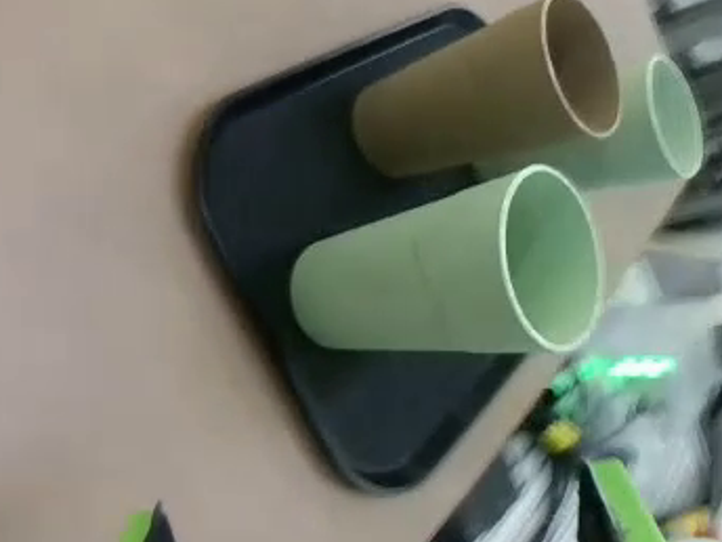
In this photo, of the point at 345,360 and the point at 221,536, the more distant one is the point at 345,360.
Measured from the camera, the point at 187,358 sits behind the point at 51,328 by 5.2 centimetres.
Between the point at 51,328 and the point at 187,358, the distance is 7.6 centimetres.
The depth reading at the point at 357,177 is 47.1 centimetres.
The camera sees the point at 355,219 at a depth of 46.7 centimetres.
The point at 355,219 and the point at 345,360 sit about 8.6 centimetres from each other.
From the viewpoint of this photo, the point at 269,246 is 41.7 centimetres away.
